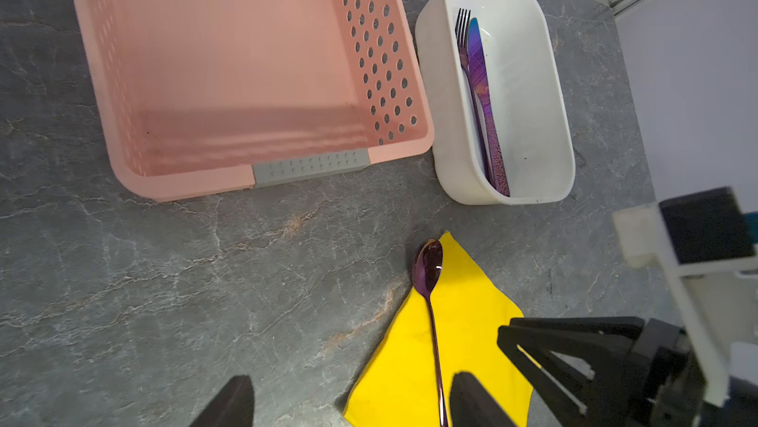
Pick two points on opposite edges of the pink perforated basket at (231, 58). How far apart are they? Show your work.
Actual span ~ 21.5 cm
Edges: (90, 73), (405, 16)
Span in pixels = sqrt((405 - 90)**2 + (73 - 16)**2) = 320 px
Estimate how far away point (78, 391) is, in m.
0.199
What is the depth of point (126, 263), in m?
0.219
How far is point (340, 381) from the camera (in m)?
0.272
